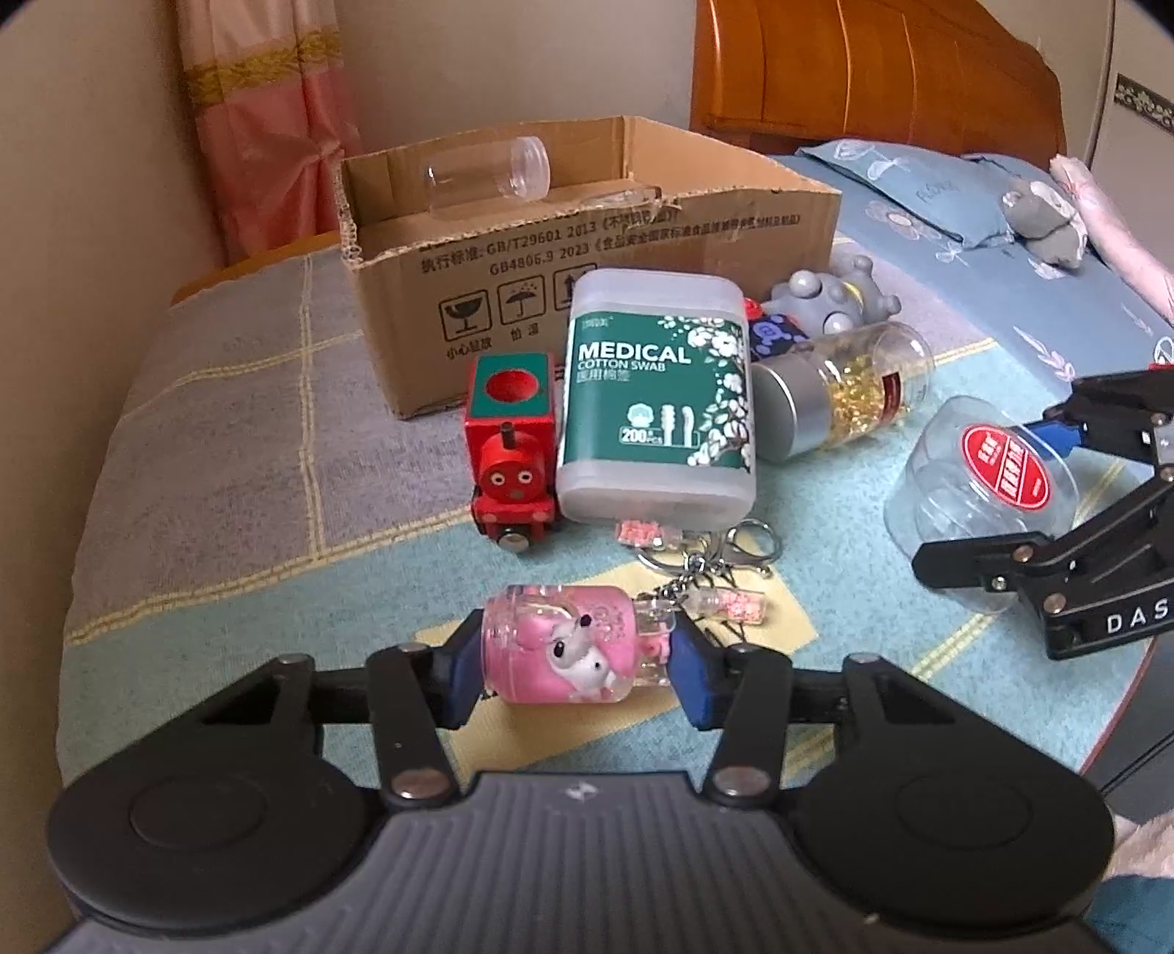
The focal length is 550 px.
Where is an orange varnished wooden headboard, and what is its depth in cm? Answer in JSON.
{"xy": [784, 74], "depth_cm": 80.8}
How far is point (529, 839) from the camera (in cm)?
5.2
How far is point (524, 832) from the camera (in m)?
0.053
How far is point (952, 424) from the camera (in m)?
0.173
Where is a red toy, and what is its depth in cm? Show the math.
Position in the image: (511, 389)
Opposite edges: (507, 354), (515, 552)
Apparent size = sqrt((515 - 507)^2 + (552 - 354)^2) = 198 px
Actual size: about 6.5 cm
Depth = focal length * actual size / apparent size = 550 * 6.5 / 198 = 18.1 cm
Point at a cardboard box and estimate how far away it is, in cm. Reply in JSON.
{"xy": [446, 289], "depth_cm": 19.0}
